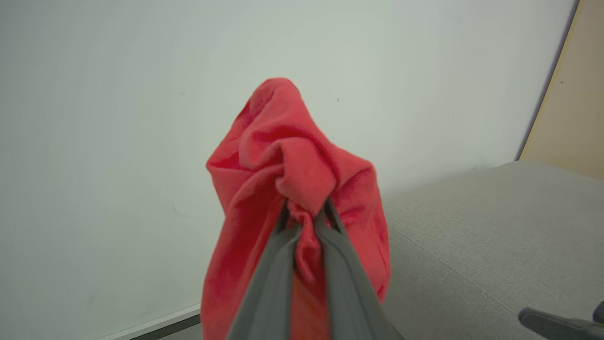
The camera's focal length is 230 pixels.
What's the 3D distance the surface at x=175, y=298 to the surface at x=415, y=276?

58.4 centimetres

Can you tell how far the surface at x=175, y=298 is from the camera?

57.9 centimetres

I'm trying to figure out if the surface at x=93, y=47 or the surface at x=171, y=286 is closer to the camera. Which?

the surface at x=93, y=47

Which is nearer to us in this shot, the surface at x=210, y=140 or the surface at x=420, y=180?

the surface at x=210, y=140

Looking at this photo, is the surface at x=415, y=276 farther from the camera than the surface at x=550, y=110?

no

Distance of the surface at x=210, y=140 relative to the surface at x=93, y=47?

22.7 centimetres

